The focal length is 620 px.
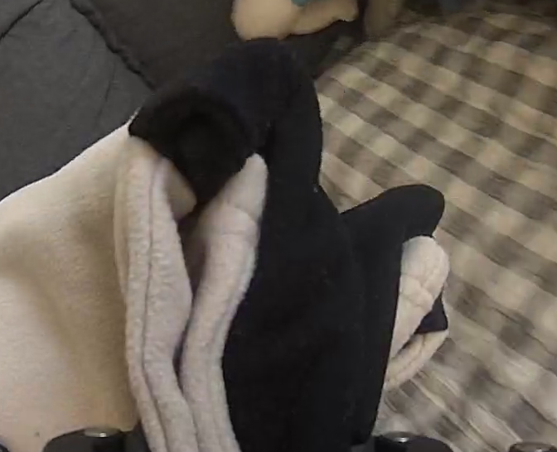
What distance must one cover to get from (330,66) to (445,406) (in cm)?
29.7

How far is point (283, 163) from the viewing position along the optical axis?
4.52 inches

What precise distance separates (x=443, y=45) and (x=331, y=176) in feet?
0.407

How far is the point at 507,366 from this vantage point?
27.2 centimetres

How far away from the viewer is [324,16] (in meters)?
0.478

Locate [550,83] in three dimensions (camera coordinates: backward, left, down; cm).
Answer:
(-33.4, -16.2, -8.6)

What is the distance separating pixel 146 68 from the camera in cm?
54.4

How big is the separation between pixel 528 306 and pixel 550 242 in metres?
0.036

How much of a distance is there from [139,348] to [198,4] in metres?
0.473

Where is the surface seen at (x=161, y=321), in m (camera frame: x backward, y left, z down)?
(-0.103, 0.020, 0.016)

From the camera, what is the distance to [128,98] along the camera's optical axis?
0.534m

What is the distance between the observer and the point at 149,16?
0.529 metres

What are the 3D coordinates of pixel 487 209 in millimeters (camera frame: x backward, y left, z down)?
(-331, -117, -10)

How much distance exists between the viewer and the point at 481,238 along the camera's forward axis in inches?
12.69

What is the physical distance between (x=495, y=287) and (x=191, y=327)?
230 millimetres

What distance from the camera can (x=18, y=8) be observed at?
491 mm

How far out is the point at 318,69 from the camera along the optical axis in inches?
19.59
